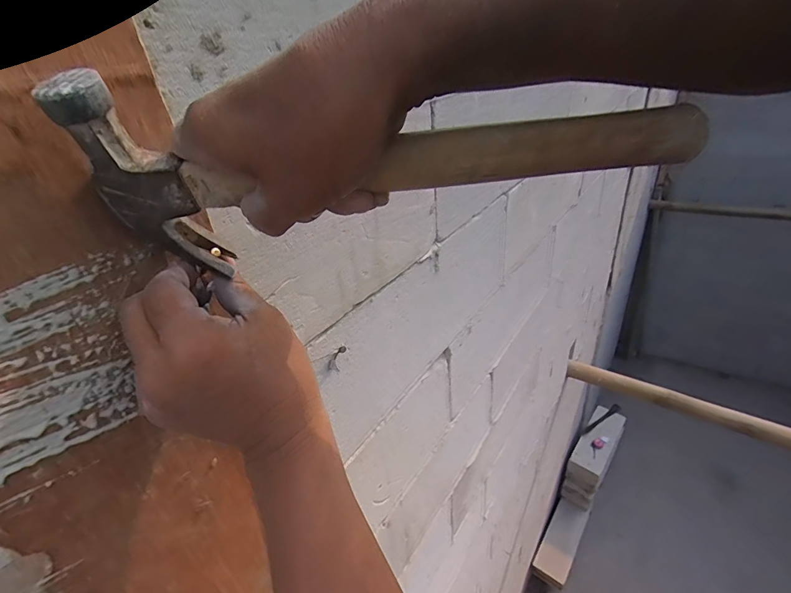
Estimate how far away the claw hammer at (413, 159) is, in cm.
22.0
